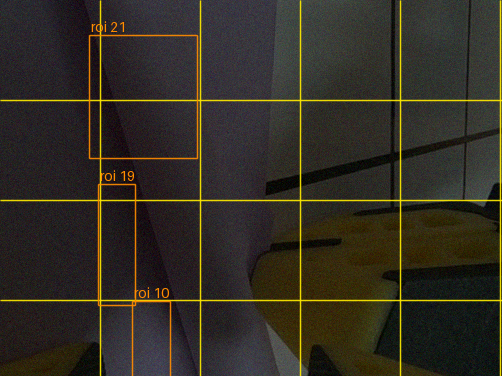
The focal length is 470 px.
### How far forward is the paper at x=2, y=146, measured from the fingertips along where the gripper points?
0.9 cm.

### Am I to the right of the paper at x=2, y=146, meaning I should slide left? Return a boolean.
True

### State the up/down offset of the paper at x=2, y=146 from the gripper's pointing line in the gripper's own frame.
Up: 4.3 cm.

